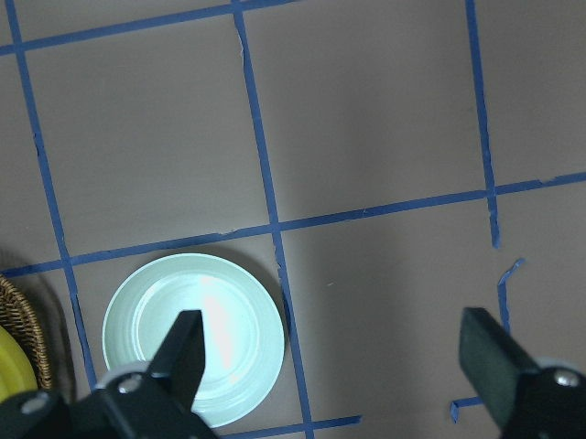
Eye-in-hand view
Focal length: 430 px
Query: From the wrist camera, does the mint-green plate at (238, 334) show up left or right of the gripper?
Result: Left
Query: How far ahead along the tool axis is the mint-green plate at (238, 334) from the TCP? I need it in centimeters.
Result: 29.5 cm
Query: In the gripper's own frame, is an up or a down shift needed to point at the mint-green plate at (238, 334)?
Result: Down
